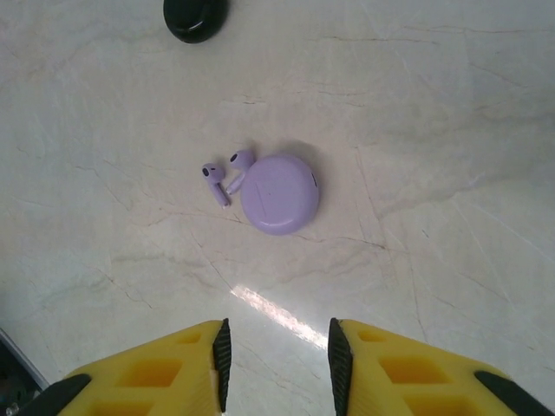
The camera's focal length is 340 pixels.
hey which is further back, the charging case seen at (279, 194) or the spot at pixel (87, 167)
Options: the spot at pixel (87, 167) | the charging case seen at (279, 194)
the spot at pixel (87, 167)
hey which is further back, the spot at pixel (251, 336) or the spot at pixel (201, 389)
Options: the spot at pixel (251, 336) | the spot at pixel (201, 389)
the spot at pixel (251, 336)
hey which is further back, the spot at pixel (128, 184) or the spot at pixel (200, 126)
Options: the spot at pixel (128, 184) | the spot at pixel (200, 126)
the spot at pixel (128, 184)
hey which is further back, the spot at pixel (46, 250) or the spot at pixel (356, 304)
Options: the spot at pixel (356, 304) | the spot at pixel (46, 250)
the spot at pixel (46, 250)
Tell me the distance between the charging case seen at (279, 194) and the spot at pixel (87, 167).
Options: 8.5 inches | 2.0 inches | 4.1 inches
8.5 inches
